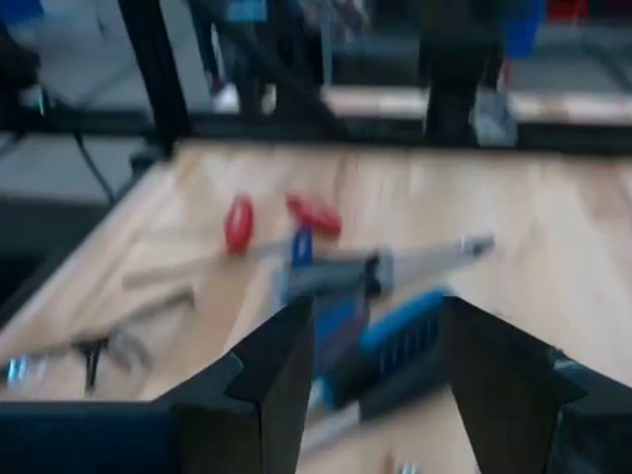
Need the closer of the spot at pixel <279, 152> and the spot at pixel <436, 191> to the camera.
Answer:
The spot at pixel <436, 191>.
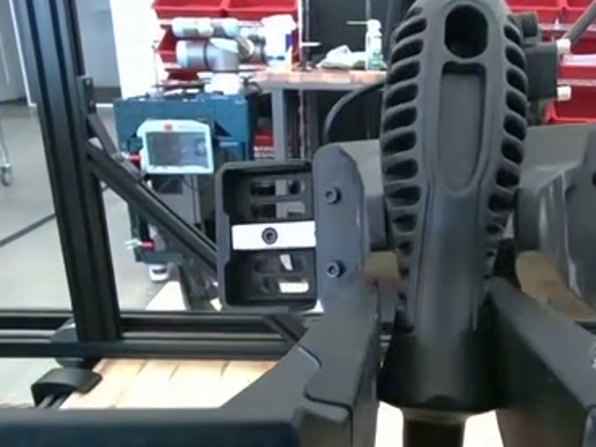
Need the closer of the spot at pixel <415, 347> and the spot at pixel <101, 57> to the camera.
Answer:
The spot at pixel <415, 347>.
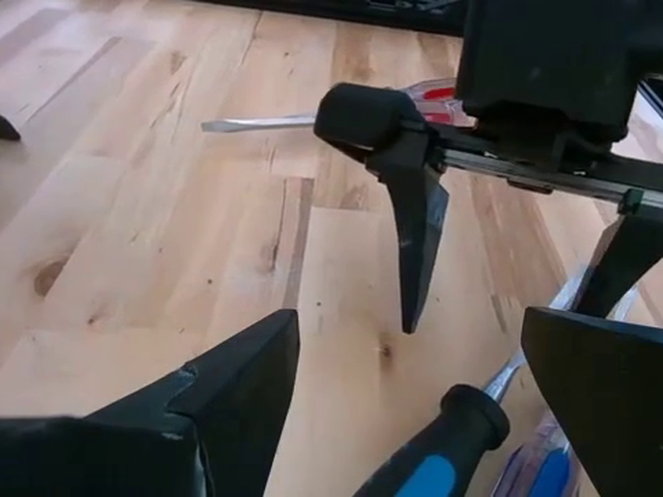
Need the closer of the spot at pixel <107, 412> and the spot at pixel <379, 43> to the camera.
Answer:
The spot at pixel <107, 412>.
